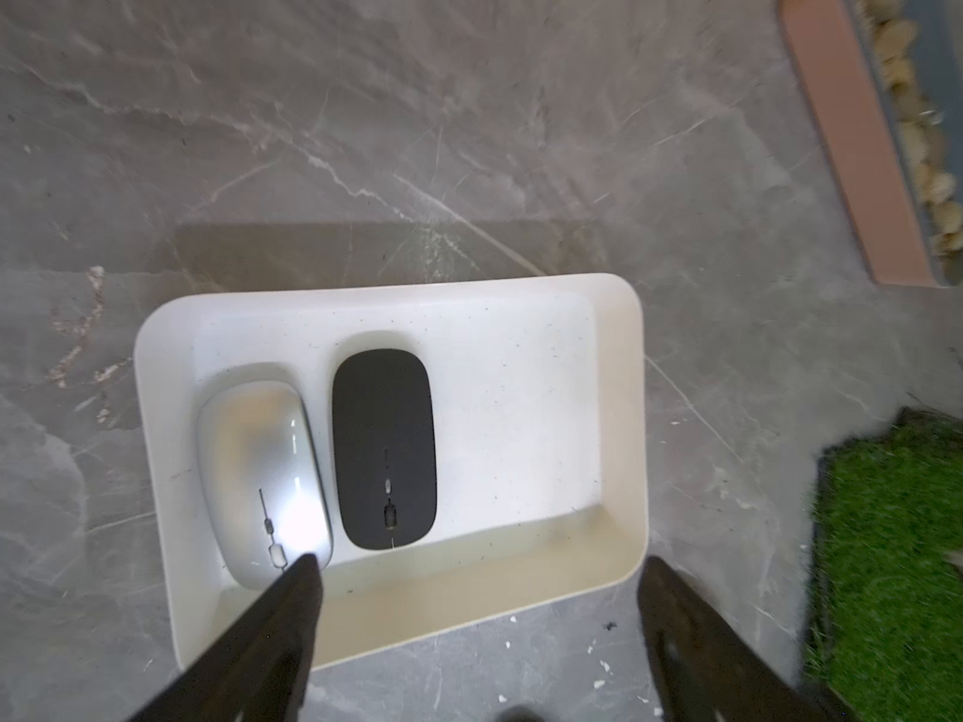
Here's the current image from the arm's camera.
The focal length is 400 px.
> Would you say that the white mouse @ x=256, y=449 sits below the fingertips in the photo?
No.
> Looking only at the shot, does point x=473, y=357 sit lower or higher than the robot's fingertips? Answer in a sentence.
Point x=473, y=357 is higher in the shot.
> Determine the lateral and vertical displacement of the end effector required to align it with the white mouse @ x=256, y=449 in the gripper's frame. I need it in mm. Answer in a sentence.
It's 111 mm left and 48 mm down.
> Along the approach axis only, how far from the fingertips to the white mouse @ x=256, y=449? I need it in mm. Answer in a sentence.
It's 101 mm.
